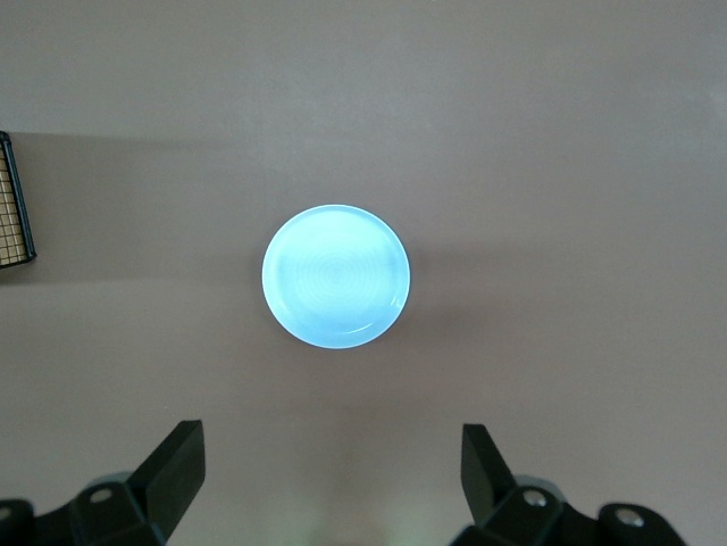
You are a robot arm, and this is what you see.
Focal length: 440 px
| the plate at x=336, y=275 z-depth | 0.567 m |
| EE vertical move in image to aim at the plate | up |
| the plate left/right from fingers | left: 0.023 m |
